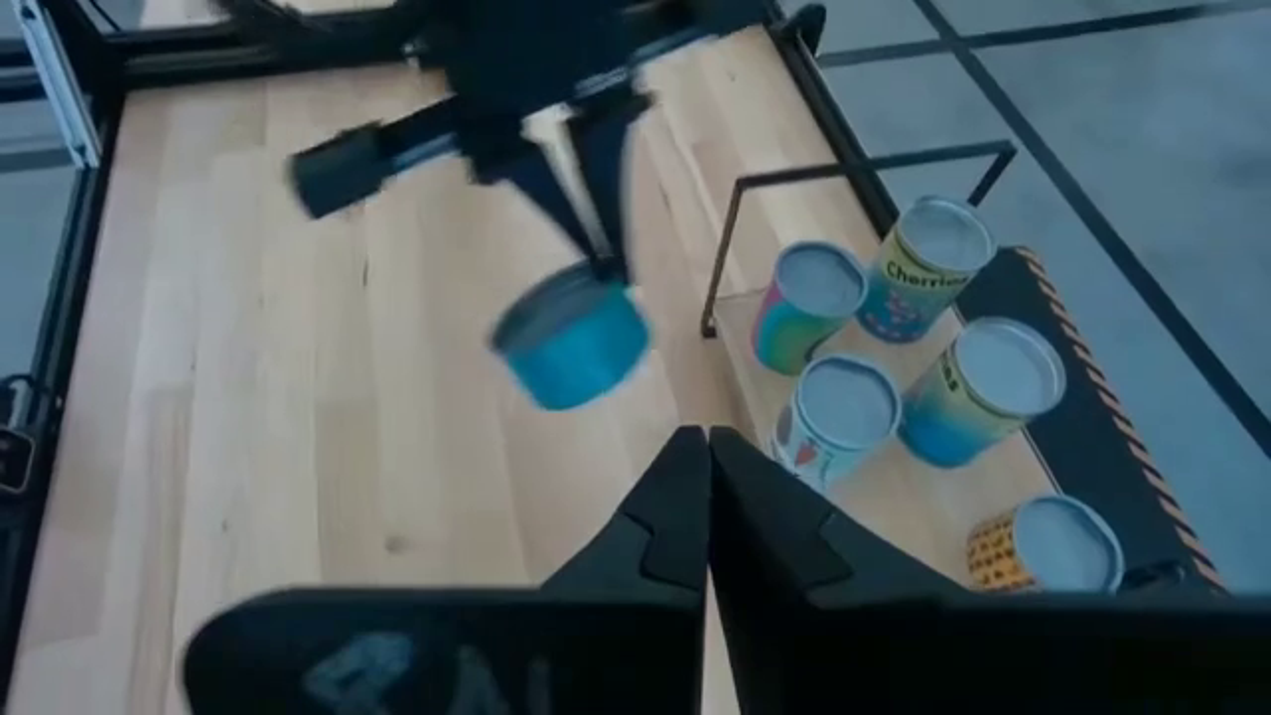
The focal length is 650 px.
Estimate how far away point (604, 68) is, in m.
0.229
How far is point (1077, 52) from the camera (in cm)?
216.6
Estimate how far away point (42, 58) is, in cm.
59.0
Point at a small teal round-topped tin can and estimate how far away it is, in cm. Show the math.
Location: (570, 330)
Opposite edges: (518, 381), (626, 296)
Size in the image = √((626 − 518)² + (381 − 296)²) = 137 px
Physical size ≈ 5.6 cm
Depth = focal length × physical size / size in the image = 650 × 5.6 / 137 = 26.6 cm
